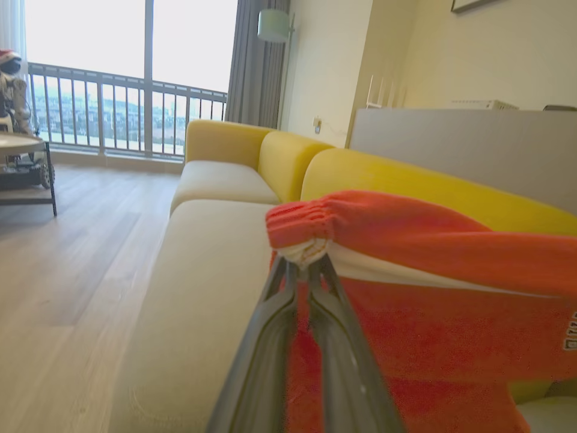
<question>Tell me which of the spot at (53, 337) and the spot at (22, 84) is more distant from the lens.</question>
<answer>the spot at (22, 84)</answer>
<question>Guess how far the spot at (112, 30) is from the lens. (Unit: centimeters)</question>
<answer>approx. 254 cm</answer>
<question>how far is it the spot at (22, 84) to the spot at (184, 116)
(Unit: centimeters)</question>
<answer>approx. 129 cm</answer>
